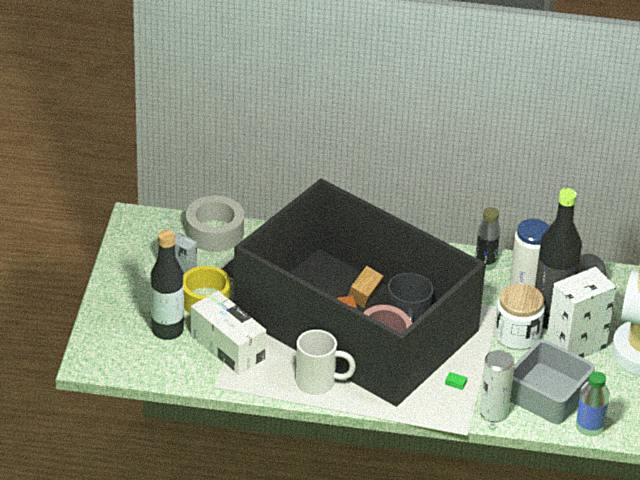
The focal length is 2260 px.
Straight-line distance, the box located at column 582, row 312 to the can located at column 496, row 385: 0.23 meters.
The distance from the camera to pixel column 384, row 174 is 4.65 meters.
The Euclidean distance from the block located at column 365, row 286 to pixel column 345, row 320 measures 0.22 meters.
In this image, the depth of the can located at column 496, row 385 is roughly 3.99 meters.
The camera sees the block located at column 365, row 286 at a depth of 4.24 meters.
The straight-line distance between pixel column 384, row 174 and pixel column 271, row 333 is 0.60 meters.
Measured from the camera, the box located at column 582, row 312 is 4.09 meters away.
